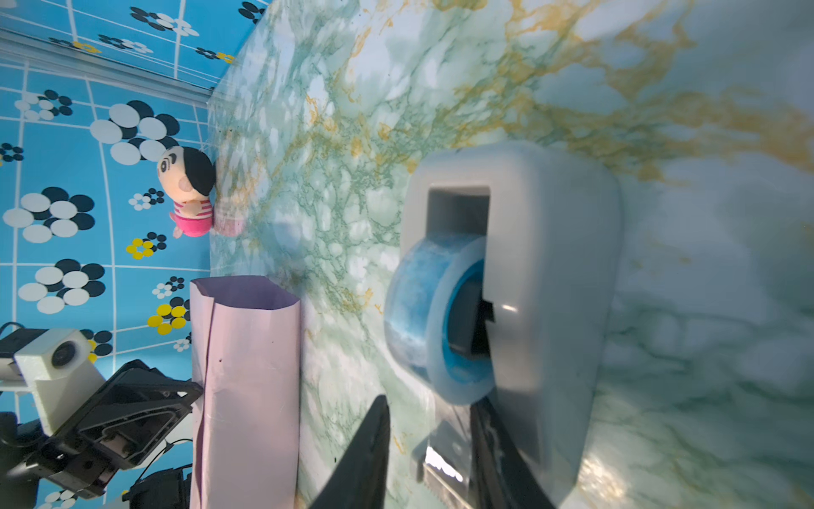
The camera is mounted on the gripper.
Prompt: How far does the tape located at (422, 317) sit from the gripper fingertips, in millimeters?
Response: 41mm

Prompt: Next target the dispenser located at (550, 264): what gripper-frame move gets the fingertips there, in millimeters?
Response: 29mm right, 55mm up, 4mm back

